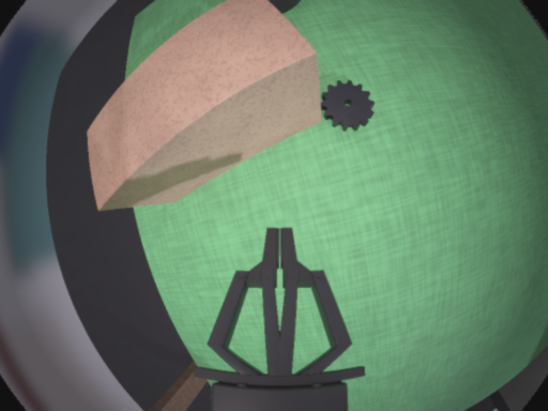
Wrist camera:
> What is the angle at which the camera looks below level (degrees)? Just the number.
76
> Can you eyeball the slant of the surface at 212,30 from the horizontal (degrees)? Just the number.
0
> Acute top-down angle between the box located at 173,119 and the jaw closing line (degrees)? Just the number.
25
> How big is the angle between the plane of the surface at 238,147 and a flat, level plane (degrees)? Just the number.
90
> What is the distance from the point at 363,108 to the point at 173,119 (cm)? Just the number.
15.4
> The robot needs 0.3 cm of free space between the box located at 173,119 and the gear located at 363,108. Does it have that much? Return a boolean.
true
